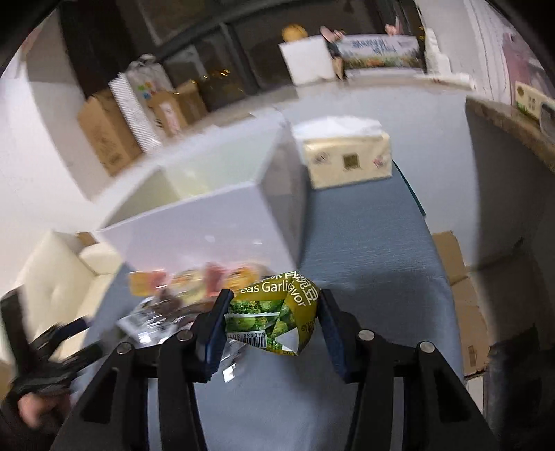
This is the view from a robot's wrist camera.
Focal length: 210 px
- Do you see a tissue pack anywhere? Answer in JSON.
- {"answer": true}
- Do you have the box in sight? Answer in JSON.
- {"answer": true}
